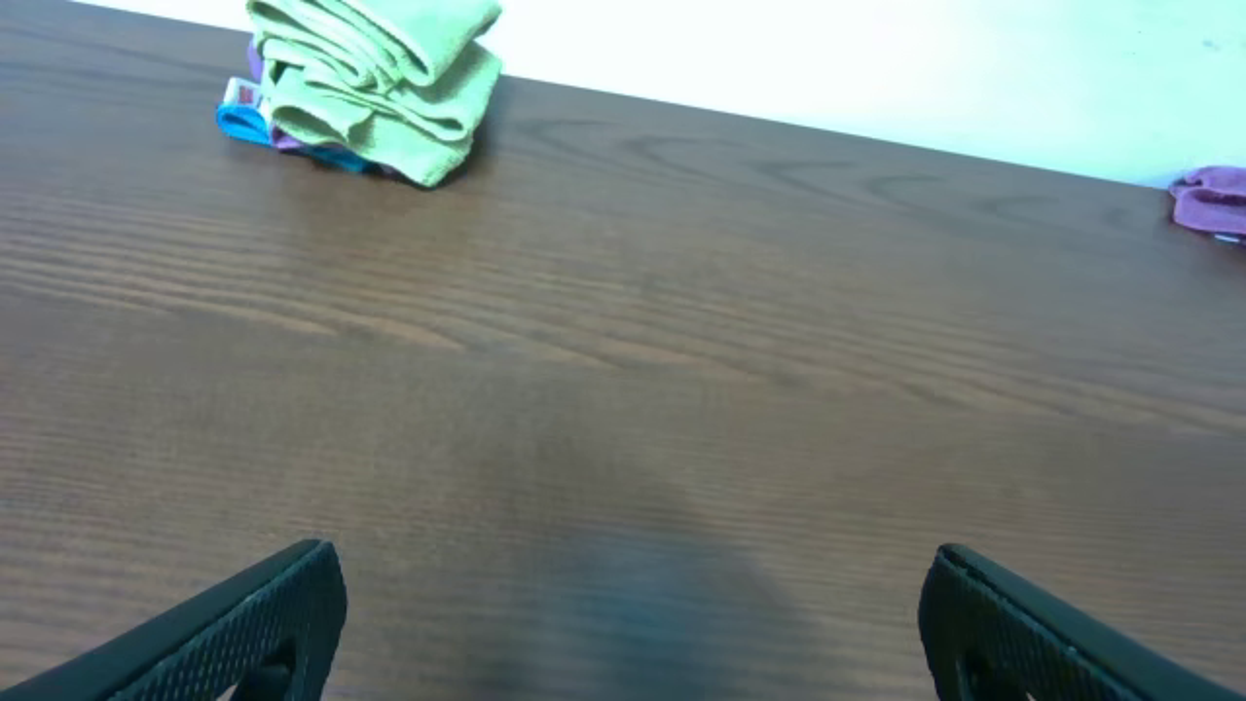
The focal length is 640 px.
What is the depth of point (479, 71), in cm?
44.0
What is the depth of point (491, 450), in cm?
27.6
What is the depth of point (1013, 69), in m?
0.588
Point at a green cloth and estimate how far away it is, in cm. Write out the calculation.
Pixel: (382, 74)
Edge pixels: (265, 93), (489, 93)
Apparent span = 489 - 265 = 224 px
True span ≈ 13.8 cm
Distance from the camera = focal length · true span / apparent span = 640 · 13.8 / 224 = 39.4 cm
